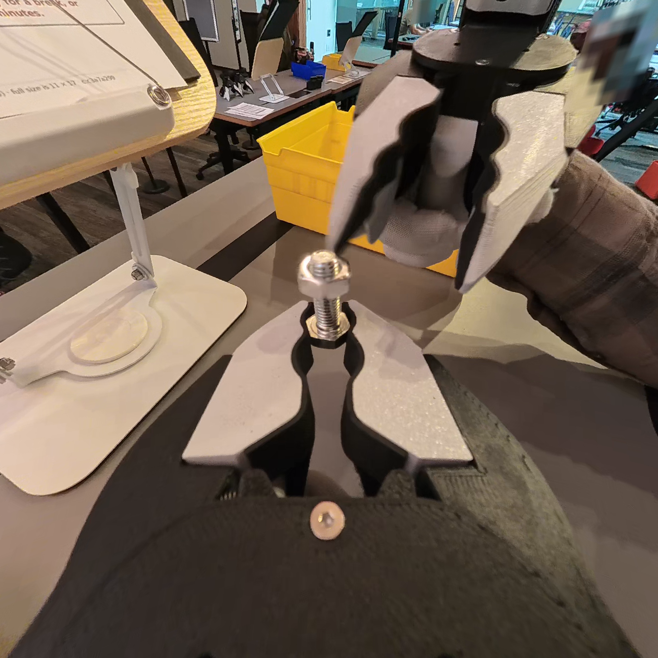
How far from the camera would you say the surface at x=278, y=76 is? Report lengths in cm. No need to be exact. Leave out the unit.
272

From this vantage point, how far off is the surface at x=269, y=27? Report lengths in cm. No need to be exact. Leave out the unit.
183

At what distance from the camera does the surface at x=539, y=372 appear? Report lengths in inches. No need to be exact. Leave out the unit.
11

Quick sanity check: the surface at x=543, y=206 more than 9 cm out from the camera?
yes

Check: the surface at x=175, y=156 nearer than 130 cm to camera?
no

